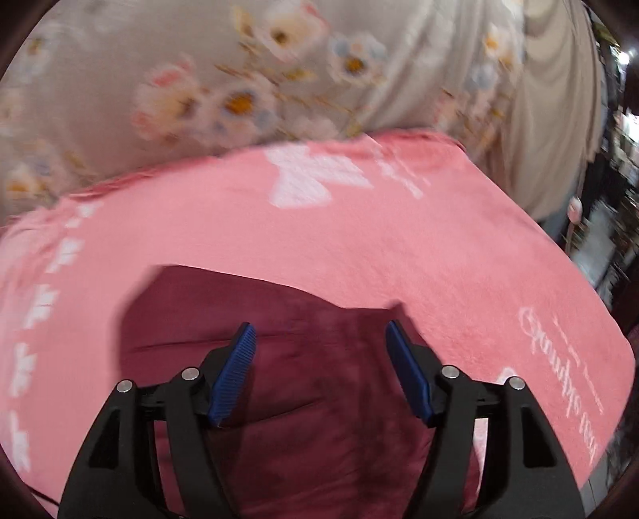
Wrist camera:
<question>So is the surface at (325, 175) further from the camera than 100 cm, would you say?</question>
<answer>No</answer>
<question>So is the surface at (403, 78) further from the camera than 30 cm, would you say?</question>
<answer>Yes</answer>
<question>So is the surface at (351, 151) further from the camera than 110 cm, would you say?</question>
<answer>No</answer>
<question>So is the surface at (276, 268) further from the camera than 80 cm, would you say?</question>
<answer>No</answer>
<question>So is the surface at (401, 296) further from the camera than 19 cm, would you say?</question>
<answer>Yes</answer>
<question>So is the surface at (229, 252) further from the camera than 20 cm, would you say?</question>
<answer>Yes</answer>
